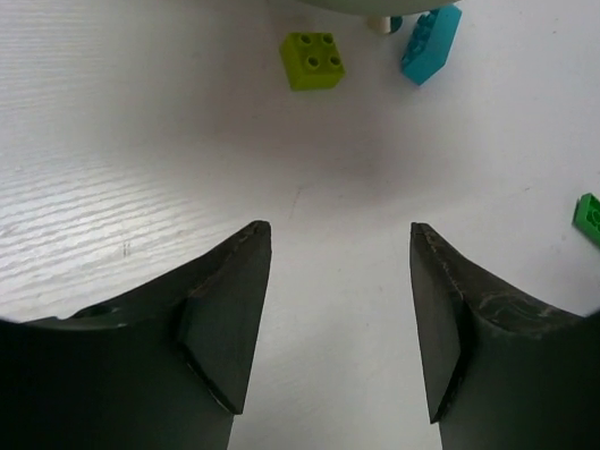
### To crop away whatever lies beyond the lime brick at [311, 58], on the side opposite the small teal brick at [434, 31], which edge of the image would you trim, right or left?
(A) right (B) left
B

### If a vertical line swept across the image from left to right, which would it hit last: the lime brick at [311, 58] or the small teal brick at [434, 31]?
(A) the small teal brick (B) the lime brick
A

